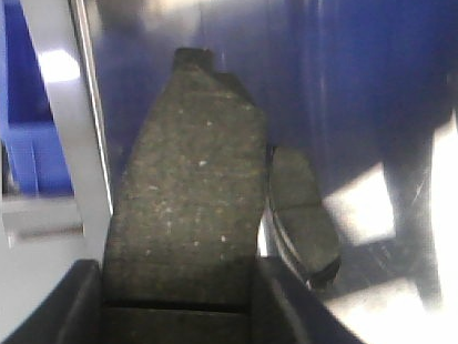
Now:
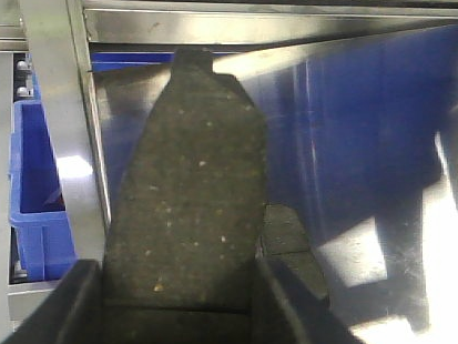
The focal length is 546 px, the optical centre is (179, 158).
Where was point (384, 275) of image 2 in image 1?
[393, 232]
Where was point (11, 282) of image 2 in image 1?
[4, 192]
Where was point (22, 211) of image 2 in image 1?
[11, 124]
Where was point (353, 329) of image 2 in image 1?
[363, 296]
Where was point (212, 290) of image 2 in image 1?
moved
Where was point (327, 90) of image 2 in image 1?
[341, 6]
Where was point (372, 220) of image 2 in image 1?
[385, 166]
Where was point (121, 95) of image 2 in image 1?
[111, 11]
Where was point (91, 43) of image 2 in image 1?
out of view
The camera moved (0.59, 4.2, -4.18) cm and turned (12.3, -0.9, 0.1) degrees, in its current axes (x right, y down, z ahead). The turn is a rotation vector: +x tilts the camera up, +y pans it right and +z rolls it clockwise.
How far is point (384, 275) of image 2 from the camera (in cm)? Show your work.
Same point in image 1: (393, 232)
Lens distortion: small
With the camera's turn undone = (393, 232) rotated by (-12.3, 0.9, -0.1) degrees = (415, 357)
Parallax in y = 357 − 275 = 82 px
Pixels from centre = 357 − 158 = 199 px
Depth = (focal length × move down − pixels from centre × move ahead) / parallax = (546 × 4.2 − 199 × (-4.18)) / 82 = (2293.2 − (-831.82)) / 82 = 3125.02 / 82 = 38.1 cm
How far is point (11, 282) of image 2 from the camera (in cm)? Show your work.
Same point in image 1: (4, 192)
Lens distortion: small
With the camera's turn undone = (4, 192) rotated by (-12.3, 0.9, -0.1) degrees = (7, 313)
Parallax in y = 313 − 282 = 31 px
Pixels from centre = 313 − 158 = 155 px
Depth = (focal length × move down − pixels from centre × move ahead) / parallax = (546 × 4.2 − 155 × (-4.18)) / 31 = (2293.2 − (-647.9)) / 31 = 2941.1 / 31 = 94.9 cm
